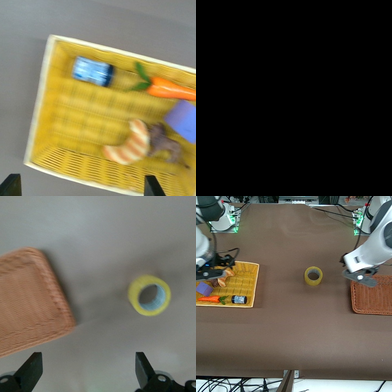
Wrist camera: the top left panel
Which way to the brown figurine near x=165, y=142 from the tool tip, left or right? Answer: right
Check the wrist cam and decide if the hand goes up or down to aim at the blue can near x=93, y=70. Answer: up
How far in the gripper's pointing direction does the brown figurine near x=165, y=142 lie beyond the fingertips? Roughly is fine. Answer: 30 cm
How far do the arm's fingertips sit from the croissant near x=129, y=143? Roughly is fine. Answer: 32 cm
Along the approach direction, how far must the gripper still advance to reach the purple block near x=189, y=122? Roughly is fine. Answer: 26 cm
how much do i slide the jaws over and up or down so they're lined up on the toy carrot near x=170, y=87
Roughly is fine. Answer: right by 16 cm and up by 6 cm
Tell me how much farther the gripper must advance to line up with the yellow basket near x=38, y=114. Roughly is fine. Answer: 25 cm
